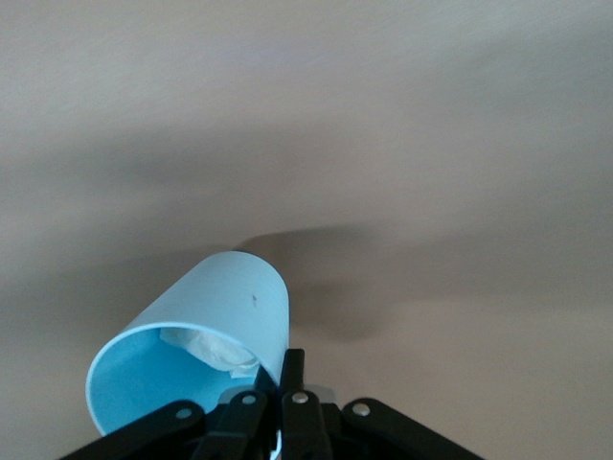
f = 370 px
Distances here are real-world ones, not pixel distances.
The direct distance between point x=404, y=14 and point x=487, y=280 works out to 0.148 m.
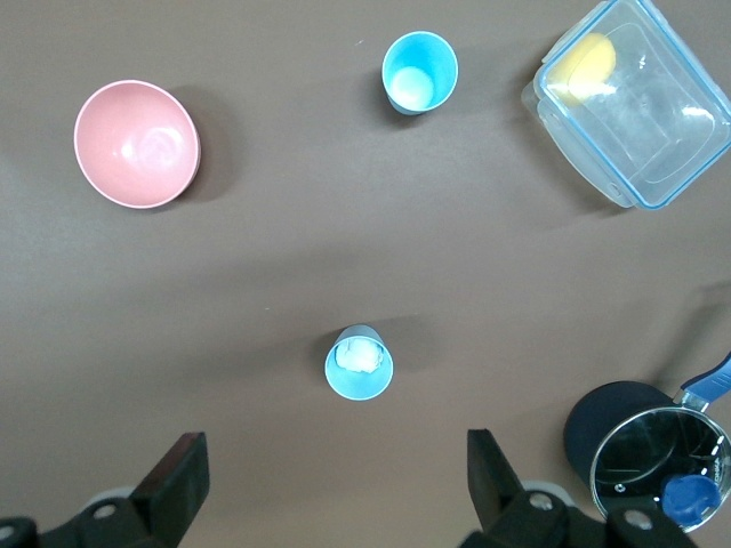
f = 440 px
The direct distance between point x=501, y=243 and point x=88, y=399 works out to 0.579 m.
